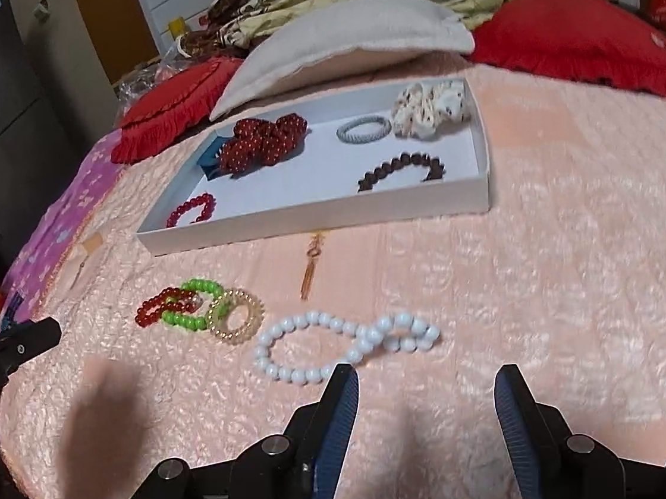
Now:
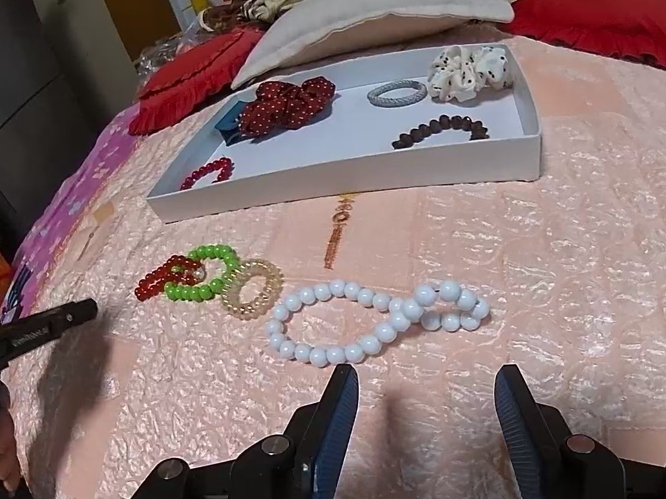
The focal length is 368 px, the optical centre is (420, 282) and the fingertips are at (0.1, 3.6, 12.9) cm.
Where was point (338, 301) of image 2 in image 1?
[314, 328]
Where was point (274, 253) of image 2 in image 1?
[256, 285]
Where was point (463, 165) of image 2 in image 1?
[420, 203]
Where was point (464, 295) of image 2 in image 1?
[416, 322]
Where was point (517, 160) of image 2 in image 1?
[468, 196]
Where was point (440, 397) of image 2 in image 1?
[400, 407]
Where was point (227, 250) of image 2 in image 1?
[215, 284]
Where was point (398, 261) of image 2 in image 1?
[364, 292]
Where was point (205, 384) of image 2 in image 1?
[202, 403]
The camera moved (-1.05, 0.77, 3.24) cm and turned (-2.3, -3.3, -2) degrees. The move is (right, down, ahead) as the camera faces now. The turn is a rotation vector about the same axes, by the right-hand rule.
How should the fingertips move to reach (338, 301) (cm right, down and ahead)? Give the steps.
In image 1: (314, 328)
Lens distortion: small
Corrected for the turn = (314, 328) rotated by (2.3, 3.3, 2) degrees = (336, 309)
Parallax in y = 309 - 301 = 8 px, too small to triangulate
Depth ≈ 19.4 cm
Right of the camera = (x - centre x) × depth / focal length = (338 - 420) × 19.4 / 368 = -4.3 cm
Down from the camera = (y - centre y) × depth / focal length = (301 - 282) × 19.4 / 368 = 1.0 cm
Offset = (right, down, depth) - fingertips = (-4.3, 1.0, 19.4) - (0.1, 3.6, 12.9) = (-4.4, -2.6, 6.5) cm
Between the fingers? no
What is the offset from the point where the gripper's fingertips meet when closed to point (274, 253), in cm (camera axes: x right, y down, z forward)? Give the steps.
In image 1: (256, 285)
Lens distortion: too large to triangulate
Depth ≈ 22.6 cm
Right of the camera ≈ -9.5 cm
Down from the camera ≈ -1.9 cm
Offset = (right, down, depth) - fingertips = (-9.5, -1.9, 22.6) - (0.1, 3.6, 12.9) = (-9.6, -5.5, 9.7) cm
Between the fingers? no
